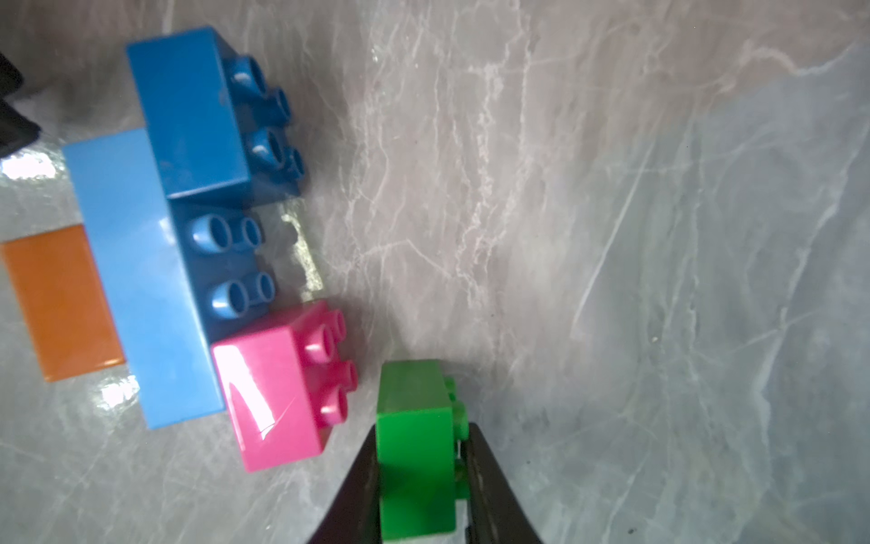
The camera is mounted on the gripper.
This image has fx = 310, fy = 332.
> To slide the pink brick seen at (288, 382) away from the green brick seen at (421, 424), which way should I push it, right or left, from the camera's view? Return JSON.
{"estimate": "left"}
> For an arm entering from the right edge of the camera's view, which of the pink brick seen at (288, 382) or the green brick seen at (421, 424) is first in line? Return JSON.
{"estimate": "the green brick"}
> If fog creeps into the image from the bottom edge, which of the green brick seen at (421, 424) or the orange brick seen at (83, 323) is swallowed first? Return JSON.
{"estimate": "the green brick"}
